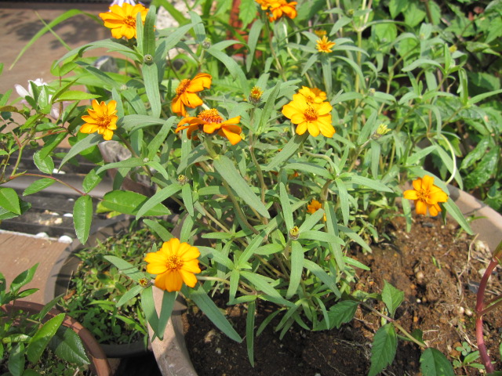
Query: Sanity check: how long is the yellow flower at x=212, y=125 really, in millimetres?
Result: Around 40 millimetres long.
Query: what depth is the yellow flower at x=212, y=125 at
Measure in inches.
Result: About 12.8 inches.
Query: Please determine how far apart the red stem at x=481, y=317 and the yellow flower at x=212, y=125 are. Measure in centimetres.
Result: About 28.5 centimetres apart.
